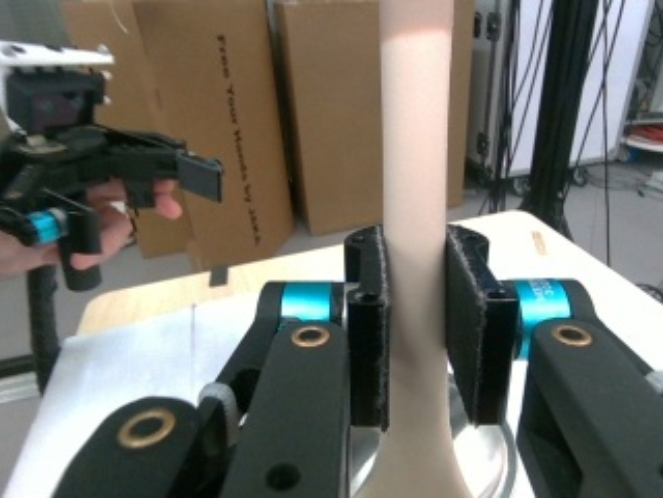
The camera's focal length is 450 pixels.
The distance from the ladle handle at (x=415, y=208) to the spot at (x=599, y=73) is 2.42 meters.
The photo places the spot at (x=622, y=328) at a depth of 0.39 meters.
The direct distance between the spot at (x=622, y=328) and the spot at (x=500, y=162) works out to 0.97 meters.
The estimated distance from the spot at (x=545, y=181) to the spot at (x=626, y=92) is 1.30 meters.
